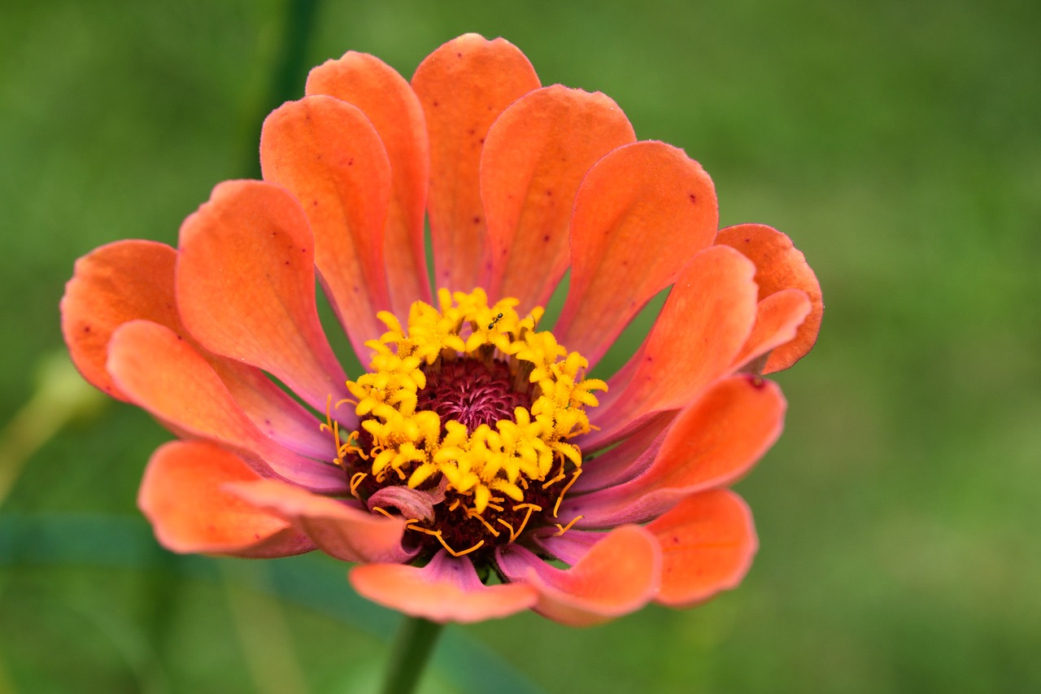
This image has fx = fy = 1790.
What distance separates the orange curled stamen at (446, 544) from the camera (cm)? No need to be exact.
Somewhere near 16 centimeters.
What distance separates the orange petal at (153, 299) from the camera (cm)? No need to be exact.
Somewhere near 15 centimeters.
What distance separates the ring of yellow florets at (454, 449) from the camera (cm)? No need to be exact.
Somewhere near 16 centimeters.
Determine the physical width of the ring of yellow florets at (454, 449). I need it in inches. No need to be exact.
1 inch, roughly.
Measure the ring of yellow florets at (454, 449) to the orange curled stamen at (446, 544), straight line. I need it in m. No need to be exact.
Best guess: 0.01 meters.
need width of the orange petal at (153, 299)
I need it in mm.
I'd estimate 13 millimeters.
